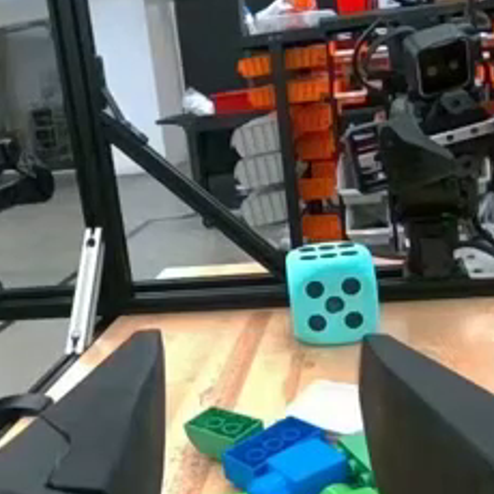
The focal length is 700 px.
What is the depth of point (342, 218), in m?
2.54
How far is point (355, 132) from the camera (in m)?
0.57
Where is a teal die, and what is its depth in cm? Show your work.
Position in the image: (331, 269)
Edges: (327, 244), (338, 342)
Span in pixels = √((338 − 327)² + (342 − 244)²) = 99 px
Physical span ≈ 9.2 cm
Depth = focal length × physical span ÷ span in pixels = 700 × 9.2 ÷ 99 = 65.1 cm
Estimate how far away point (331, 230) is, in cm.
275.6
